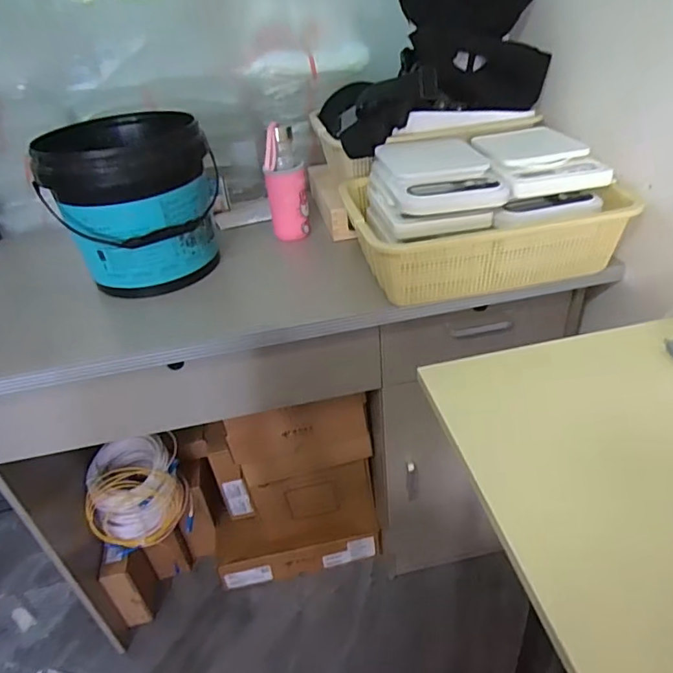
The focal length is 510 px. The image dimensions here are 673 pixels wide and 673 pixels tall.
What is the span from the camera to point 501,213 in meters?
0.665

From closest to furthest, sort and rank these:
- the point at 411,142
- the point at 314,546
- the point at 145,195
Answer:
1. the point at 145,195
2. the point at 411,142
3. the point at 314,546

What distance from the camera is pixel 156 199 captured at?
0.687m

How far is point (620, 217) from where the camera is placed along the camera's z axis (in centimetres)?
64.4

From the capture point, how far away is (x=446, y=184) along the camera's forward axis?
0.660 meters

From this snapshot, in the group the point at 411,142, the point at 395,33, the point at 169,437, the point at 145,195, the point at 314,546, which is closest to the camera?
the point at 145,195

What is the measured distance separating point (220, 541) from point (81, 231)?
0.819m

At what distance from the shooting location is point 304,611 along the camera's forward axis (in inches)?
43.52

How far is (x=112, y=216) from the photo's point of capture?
687 mm

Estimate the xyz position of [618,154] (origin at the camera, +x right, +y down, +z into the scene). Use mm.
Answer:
(381, -246, 690)

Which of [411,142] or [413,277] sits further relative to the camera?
[411,142]

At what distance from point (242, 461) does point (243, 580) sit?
0.381 meters

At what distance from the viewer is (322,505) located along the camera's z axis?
45.12 inches

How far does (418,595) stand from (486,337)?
0.641m

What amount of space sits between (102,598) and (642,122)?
1.213 m

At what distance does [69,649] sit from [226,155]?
1.089 meters

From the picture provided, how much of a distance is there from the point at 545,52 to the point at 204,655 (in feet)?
4.275

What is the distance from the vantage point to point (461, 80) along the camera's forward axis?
84.2 cm

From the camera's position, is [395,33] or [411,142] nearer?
[411,142]

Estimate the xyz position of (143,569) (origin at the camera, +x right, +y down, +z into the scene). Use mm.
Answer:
(-425, 511, 1124)

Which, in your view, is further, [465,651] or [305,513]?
[305,513]

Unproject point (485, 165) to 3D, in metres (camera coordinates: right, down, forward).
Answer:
(0.201, -0.232, 0.692)

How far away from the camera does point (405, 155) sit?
73.7 cm
